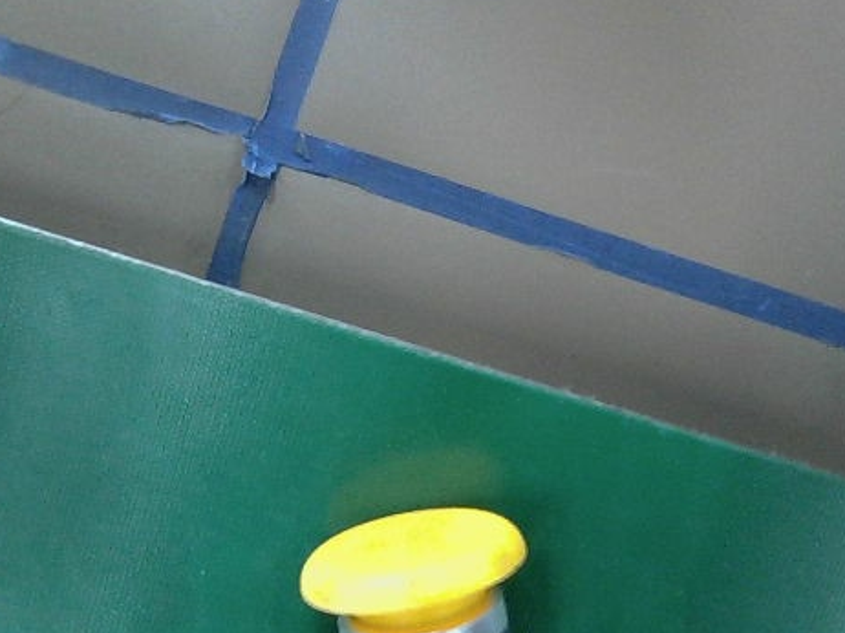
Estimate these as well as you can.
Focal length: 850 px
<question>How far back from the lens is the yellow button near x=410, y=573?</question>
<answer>15.4 cm.</answer>
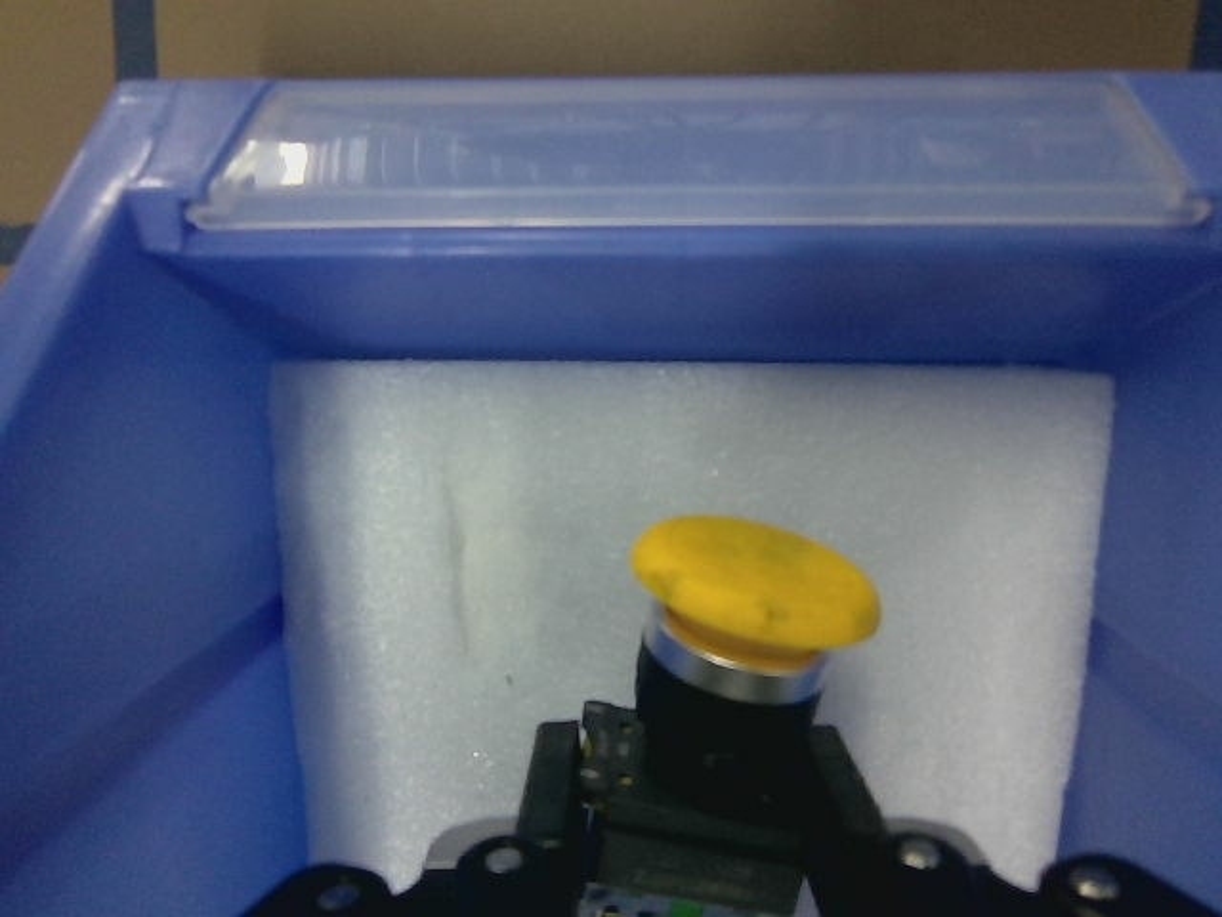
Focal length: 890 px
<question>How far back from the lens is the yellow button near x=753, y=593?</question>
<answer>13.3 cm.</answer>
